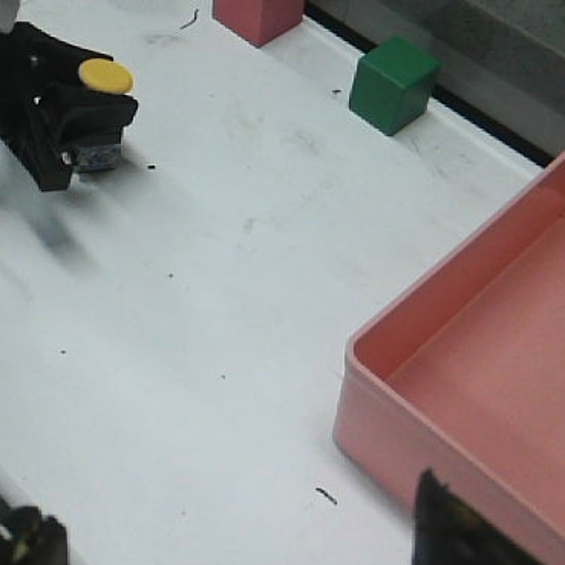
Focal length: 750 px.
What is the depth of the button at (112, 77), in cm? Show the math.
True span ≈ 3.7 cm
Edges: (78, 70), (132, 81)
Span in the image = √((132 − 78)² + (81 − 70)²) = 55 px
Distance from the camera = focal length × true span / span in the image = 750 × 3.7 / 55 = 50.5 cm
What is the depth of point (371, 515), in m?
0.447
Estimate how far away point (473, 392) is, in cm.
49.0
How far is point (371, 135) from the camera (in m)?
0.623
